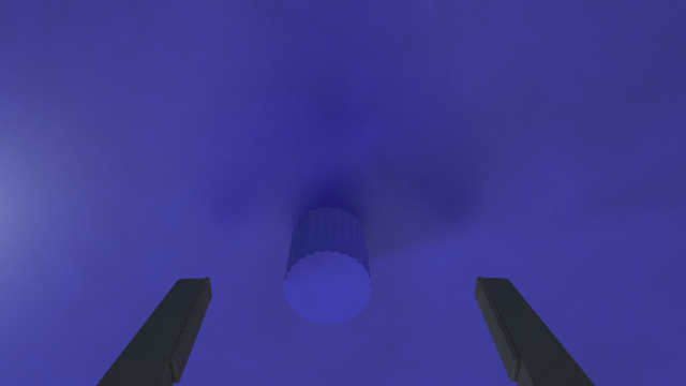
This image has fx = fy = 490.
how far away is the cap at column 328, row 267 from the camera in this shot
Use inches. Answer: 5.0 inches.
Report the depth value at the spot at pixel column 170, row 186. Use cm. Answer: 14.5 centimeters.
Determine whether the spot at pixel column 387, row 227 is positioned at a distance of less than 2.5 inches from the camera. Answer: Nope.
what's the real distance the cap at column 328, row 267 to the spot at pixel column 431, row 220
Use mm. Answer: 41 millimeters.
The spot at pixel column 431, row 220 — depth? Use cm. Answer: 15.2 centimeters.
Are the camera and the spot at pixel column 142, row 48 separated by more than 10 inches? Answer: Nope.
